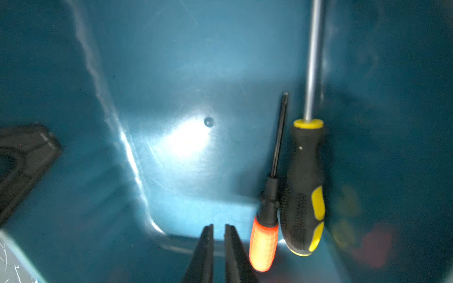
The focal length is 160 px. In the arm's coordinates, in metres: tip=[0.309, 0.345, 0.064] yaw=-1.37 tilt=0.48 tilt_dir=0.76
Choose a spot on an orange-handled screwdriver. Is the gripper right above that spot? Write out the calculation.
Orange-handled screwdriver: pixel (263, 244)
Going straight down, the gripper lands at: (233, 206)
Offset right in the image ≈ 0.024 m
Offset up in the image ≈ -0.021 m
Image right, in the arm's axes = (cos(yaw), sin(yaw)) = (cos(-1.37), sin(-1.37)) = (0.199, -0.980)
Image up, in the arm's axes = (-sin(yaw), cos(yaw)) = (0.980, 0.199)
Move = offset right × image right + offset up × image up = 0.024 × (0.199, -0.980) + (-0.021) × (0.980, 0.199) = (-0.016, -0.028) m
Target = tip + move = (0.309, 0.345) + (-0.016, -0.028) = (0.293, 0.317) m
Length of the move = √((-0.016)² + (-0.028)²) = 0.032 m
Lined up (within 0.02 m)? 0.032 ≥ 0.02, so no
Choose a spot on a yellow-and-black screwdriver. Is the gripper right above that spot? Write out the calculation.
Yellow-and-black screwdriver: pixel (304, 196)
Going straight down, the gripper lands at: (233, 206)
Offset right in the image ≈ 0.048 m
Offset up in the image ≈ 0.020 m
Image right, in the arm's axes = (cos(yaw), sin(yaw)) = (cos(-1.37), sin(-1.37)) = (0.199, -0.980)
Image up, in the arm's axes = (-sin(yaw), cos(yaw)) = (0.980, 0.199)
Move = offset right × image right + offset up × image up = 0.048 × (0.199, -0.980) + 0.020 × (0.980, 0.199) = (0.029, -0.043) m
Target = tip + move = (0.309, 0.345) + (0.029, -0.043) = (0.338, 0.302) m
Length of the move = √(0.029² + (-0.043)²) = 0.052 m
Lined up (within 0.02 m)? 0.052 ≥ 0.02, so no
